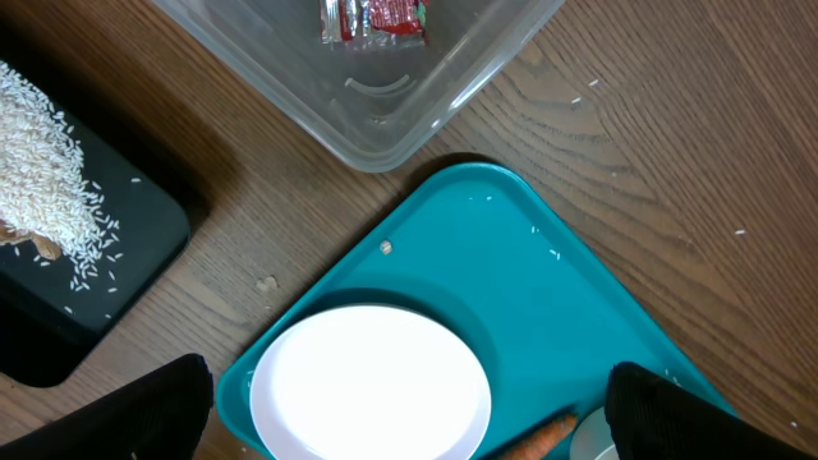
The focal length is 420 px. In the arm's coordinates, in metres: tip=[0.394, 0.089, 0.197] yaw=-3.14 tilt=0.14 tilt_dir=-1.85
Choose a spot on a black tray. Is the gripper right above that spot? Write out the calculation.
Black tray: at (49, 334)
Spot straight below the gripper: (397, 188)
Gap right in the image ≈ -0.267 m
Gap up in the image ≈ -0.116 m
Image right, in the arm's axes = (cos(yaw), sin(yaw)) = (cos(-3.14), sin(-3.14)) = (-1.000, -0.002)
Image up, in the arm's axes = (-sin(yaw), cos(yaw)) = (0.002, -1.000)
Move = gap right × image right + gap up × image up = -0.267 × (-1.000, -0.002) + (-0.116) × (0.002, -1.000) = (0.267, 0.117) m
Target = tip + move = (0.394, 0.089) + (0.267, 0.117) = (0.661, 0.206) m
Distance to move = √(0.267² + 0.117²) = 0.292 m
Lined up (within 0.02 m)? 0.292 ≥ 0.02, so no
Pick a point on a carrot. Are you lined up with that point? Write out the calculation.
Carrot: at (552, 432)
Spot straight below the gripper: (397, 188)
Gap right in the image ≈ 0.129 m
Gap up in the image ≈ -0.201 m
Image right, in the arm's axes = (cos(yaw), sin(yaw)) = (cos(-3.14), sin(-3.14)) = (-1.000, -0.002)
Image up, in the arm's axes = (-sin(yaw), cos(yaw)) = (0.002, -1.000)
Move = gap right × image right + gap up × image up = 0.129 × (-1.000, -0.002) + (-0.201) × (0.002, -1.000) = (-0.129, 0.201) m
Target = tip + move = (0.394, 0.089) + (-0.129, 0.201) = (0.265, 0.290) m
Distance to move = √((-0.129)² + 0.201²) = 0.239 m
Lined up (within 0.02 m)? 0.239 ≥ 0.02, so no
